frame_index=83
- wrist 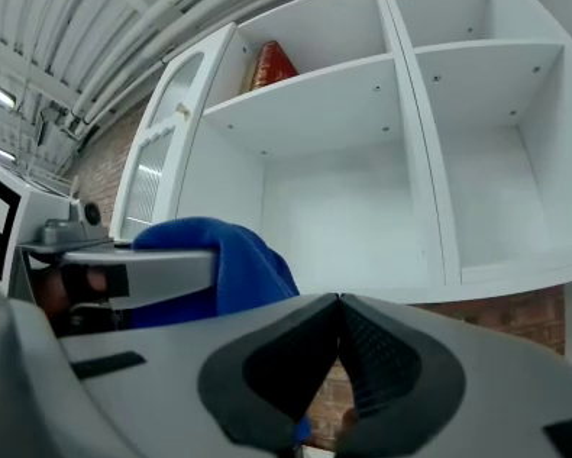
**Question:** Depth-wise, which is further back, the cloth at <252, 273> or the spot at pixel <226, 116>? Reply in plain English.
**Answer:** That would be the spot at pixel <226, 116>.

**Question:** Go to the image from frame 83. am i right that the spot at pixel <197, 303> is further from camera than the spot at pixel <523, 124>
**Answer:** No

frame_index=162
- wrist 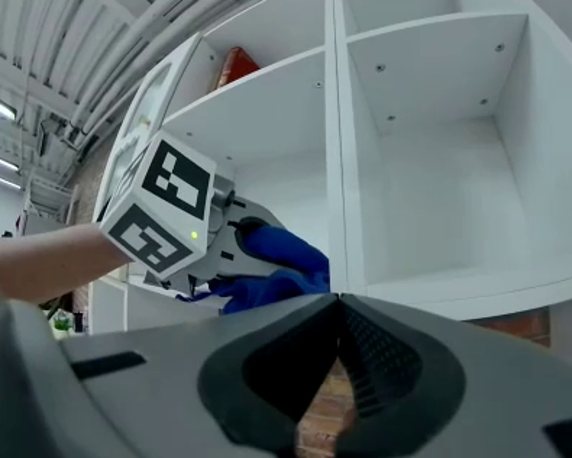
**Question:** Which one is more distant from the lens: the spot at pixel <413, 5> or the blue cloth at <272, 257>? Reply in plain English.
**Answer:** The spot at pixel <413, 5> is further.

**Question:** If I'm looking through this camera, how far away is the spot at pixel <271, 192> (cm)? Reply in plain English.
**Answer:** 54 centimetres or so.

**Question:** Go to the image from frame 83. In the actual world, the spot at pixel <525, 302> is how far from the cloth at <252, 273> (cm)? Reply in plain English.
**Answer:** Straight line: 55 centimetres.

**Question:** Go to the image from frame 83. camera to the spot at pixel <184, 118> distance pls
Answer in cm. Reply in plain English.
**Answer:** Its depth is about 42 centimetres.

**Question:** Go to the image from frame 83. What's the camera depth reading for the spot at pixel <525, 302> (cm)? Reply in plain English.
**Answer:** Around 29 centimetres.

